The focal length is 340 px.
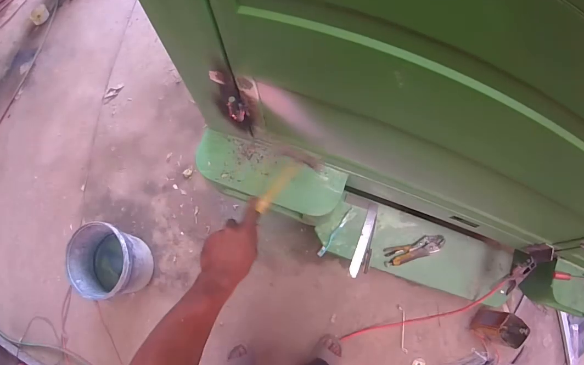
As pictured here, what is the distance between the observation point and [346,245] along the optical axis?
1.027 m

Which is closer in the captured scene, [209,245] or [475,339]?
[209,245]

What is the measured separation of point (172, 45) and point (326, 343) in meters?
1.229

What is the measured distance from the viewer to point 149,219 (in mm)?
1463

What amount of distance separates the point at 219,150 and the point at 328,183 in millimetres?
289

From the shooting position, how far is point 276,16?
1.263 feet

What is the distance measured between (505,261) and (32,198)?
2247 mm

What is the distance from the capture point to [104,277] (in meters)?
1.247

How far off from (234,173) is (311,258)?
0.657 meters

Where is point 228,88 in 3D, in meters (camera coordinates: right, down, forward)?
(-0.121, -0.180, 0.614)

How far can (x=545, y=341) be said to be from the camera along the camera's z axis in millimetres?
1191

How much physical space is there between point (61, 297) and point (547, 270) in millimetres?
2056

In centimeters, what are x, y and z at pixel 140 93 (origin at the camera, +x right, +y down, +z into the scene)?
(-82.5, -49.3, 165.9)

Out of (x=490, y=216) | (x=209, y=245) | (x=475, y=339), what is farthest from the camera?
(x=475, y=339)

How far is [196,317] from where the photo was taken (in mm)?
430

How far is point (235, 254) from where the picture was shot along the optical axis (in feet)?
1.689

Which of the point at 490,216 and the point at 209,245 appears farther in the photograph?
the point at 490,216

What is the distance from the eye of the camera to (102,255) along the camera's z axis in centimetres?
128.6

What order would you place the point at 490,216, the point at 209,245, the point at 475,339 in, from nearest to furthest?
the point at 209,245
the point at 490,216
the point at 475,339

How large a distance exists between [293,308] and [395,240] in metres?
0.532

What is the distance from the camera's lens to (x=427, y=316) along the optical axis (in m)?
1.286

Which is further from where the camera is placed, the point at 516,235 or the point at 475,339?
the point at 475,339

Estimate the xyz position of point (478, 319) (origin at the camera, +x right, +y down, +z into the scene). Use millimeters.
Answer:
(819, 584, 1209)
